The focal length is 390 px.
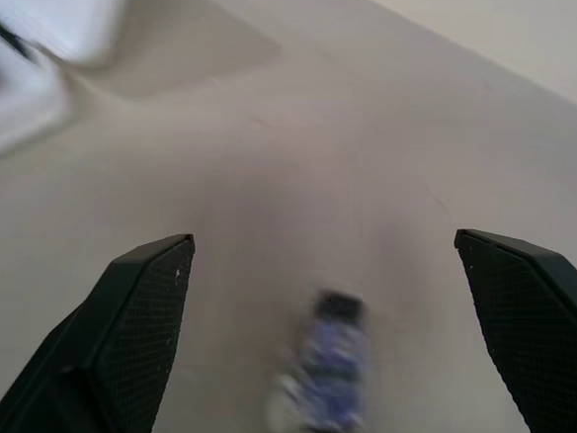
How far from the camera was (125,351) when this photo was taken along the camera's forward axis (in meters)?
0.062

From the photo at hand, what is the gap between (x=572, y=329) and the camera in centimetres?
6.0

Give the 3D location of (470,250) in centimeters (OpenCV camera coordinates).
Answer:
(4.5, 0.8, 9.5)

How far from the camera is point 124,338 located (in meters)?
0.062

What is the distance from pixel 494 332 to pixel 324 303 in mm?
58

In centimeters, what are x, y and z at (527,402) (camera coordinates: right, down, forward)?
(4.5, 3.5, 7.1)

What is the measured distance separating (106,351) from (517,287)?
0.074 m

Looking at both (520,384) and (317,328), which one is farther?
(317,328)

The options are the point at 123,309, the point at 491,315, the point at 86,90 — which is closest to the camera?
the point at 123,309

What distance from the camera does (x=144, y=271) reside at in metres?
0.072

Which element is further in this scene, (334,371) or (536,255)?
(334,371)

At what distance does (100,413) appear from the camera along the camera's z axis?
0.057 metres

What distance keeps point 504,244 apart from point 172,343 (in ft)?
0.245

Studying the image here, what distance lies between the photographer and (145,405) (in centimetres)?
6.9

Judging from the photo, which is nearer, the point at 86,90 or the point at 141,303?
the point at 141,303

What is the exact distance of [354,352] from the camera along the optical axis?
0.120 m

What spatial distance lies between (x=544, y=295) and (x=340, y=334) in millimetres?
68

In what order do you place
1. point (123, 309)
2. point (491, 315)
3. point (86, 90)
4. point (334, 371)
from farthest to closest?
point (86, 90) > point (334, 371) > point (491, 315) > point (123, 309)

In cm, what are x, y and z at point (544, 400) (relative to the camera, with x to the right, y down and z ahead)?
(4.5, 3.2, 6.6)

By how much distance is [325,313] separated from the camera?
0.128 metres

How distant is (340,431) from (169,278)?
0.064 m

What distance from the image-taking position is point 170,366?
8.3cm
